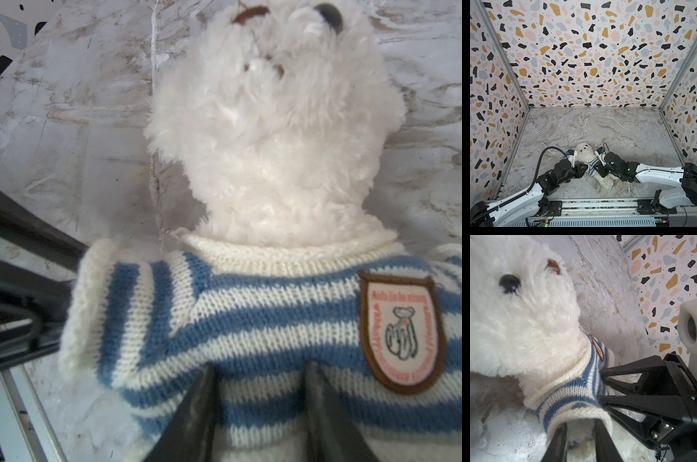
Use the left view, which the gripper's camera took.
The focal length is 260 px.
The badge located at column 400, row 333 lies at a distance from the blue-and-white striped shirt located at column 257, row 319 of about 4.8 cm.
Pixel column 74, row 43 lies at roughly 36.8 cm from the camera.
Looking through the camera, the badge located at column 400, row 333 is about 8.1 cm away.
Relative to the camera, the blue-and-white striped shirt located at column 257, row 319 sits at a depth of 8.8 cm.
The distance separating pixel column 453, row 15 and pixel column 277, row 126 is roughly 21.0 cm.
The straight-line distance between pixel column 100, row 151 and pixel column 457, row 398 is 31.7 cm.
